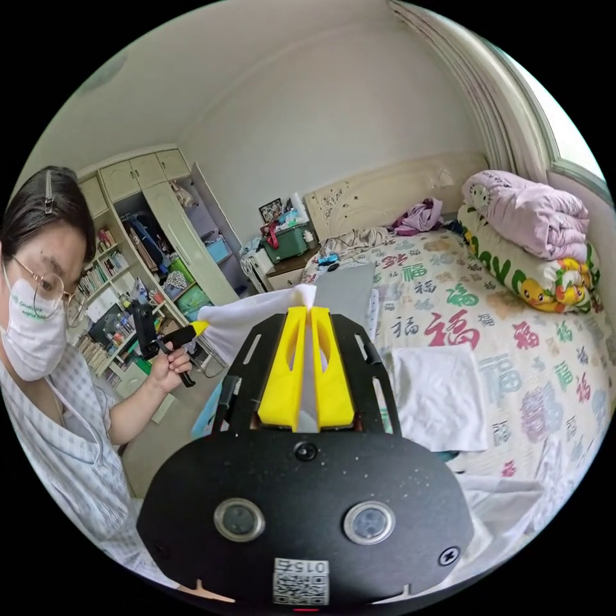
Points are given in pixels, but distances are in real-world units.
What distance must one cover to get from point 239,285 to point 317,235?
1566mm

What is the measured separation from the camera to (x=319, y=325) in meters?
0.104

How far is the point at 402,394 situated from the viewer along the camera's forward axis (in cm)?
42.7

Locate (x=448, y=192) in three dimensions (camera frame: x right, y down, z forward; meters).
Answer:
(1.236, -1.062, 1.097)

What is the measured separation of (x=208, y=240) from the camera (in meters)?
2.170

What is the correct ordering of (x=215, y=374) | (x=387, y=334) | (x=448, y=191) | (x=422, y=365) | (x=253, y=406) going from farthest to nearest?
(x=215, y=374)
(x=448, y=191)
(x=387, y=334)
(x=422, y=365)
(x=253, y=406)

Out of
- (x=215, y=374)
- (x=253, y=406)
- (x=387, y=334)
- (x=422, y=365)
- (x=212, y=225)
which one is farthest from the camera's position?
(x=212, y=225)

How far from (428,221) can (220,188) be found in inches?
91.20

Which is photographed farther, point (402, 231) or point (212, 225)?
point (212, 225)

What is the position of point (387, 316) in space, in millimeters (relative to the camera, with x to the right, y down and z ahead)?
(320, 20, 693)

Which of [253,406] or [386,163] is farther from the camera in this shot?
[386,163]

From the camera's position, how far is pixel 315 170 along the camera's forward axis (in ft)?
4.717

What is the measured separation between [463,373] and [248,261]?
189.0 cm

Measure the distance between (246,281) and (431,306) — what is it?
2655 mm

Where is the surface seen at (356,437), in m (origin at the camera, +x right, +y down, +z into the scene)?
(0.015, 0.039, 0.047)

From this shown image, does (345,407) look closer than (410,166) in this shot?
Yes

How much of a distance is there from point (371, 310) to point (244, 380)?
0.758 meters

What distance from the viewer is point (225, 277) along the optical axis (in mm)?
2463

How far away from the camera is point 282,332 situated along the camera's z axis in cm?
9.6

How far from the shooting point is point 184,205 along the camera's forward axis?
1.790m

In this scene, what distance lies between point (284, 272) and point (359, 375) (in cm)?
166.5

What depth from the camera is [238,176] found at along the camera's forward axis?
165.0 cm

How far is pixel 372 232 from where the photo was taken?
126.0 centimetres
